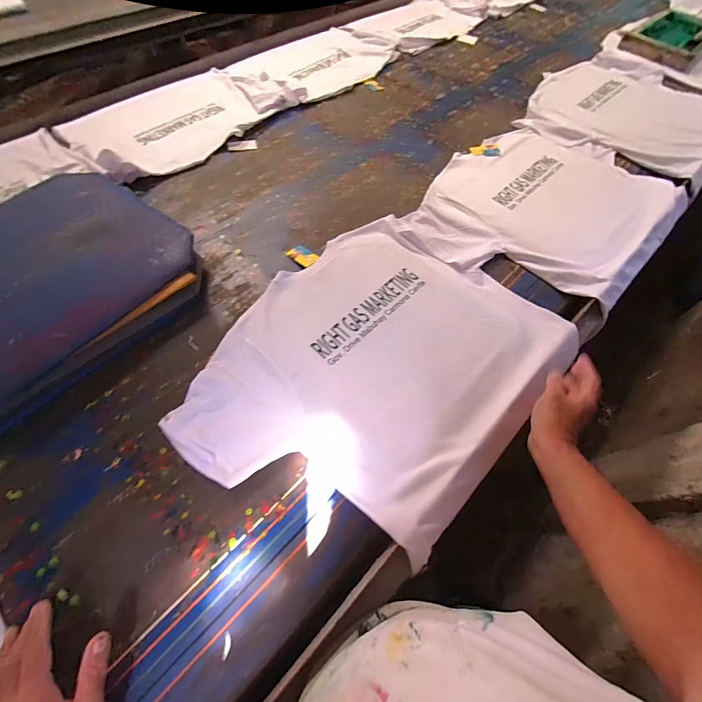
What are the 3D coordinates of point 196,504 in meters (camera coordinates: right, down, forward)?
(-0.217, 0.215, 0.490)

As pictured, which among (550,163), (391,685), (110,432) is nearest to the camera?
(391,685)

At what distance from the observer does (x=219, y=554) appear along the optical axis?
0.461 metres

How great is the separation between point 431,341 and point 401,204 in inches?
15.12

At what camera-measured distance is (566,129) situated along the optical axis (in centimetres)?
93.9

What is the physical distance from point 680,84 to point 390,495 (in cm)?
157.5

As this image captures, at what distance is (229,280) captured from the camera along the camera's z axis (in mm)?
679

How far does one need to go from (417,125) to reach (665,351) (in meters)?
1.450

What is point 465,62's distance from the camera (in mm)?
1177

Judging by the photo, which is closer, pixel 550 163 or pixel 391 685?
pixel 391 685

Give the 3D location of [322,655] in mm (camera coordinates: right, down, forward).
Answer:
(-33, 359, 412)

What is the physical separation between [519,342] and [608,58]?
48.30 inches

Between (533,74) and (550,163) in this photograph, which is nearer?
(550,163)

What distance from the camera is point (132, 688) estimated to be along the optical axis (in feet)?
1.281

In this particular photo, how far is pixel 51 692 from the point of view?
343mm

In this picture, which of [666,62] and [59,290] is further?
[666,62]

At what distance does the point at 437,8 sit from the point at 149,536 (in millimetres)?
1885

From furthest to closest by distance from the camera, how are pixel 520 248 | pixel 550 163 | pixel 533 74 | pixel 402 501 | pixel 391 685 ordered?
pixel 533 74, pixel 550 163, pixel 520 248, pixel 402 501, pixel 391 685

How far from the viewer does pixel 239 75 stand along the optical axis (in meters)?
1.048

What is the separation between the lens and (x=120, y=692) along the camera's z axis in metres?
0.386

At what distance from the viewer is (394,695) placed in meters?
0.298

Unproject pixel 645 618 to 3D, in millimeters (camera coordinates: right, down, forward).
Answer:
(291, 264, 346)

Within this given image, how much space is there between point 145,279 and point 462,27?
1522 millimetres
